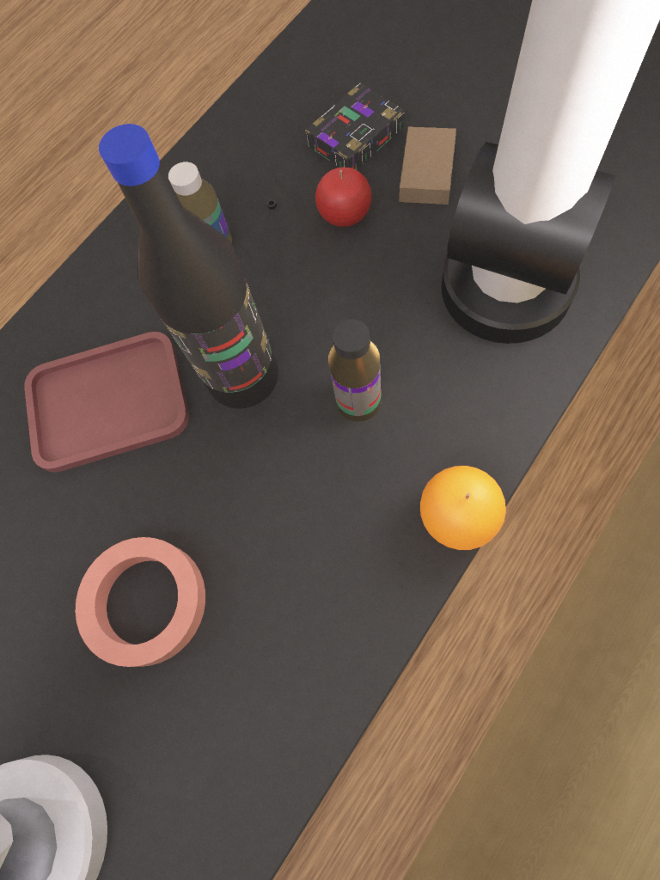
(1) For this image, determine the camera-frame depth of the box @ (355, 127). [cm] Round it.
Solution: 70 centimetres
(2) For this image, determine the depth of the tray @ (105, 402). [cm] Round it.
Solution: 63 centimetres
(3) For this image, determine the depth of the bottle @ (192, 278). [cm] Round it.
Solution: 43 centimetres
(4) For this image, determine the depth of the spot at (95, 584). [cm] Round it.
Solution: 54 centimetres
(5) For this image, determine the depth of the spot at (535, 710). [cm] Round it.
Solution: 93 centimetres
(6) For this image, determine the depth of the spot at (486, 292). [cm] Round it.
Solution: 59 centimetres
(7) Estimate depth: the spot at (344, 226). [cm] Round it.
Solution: 67 centimetres
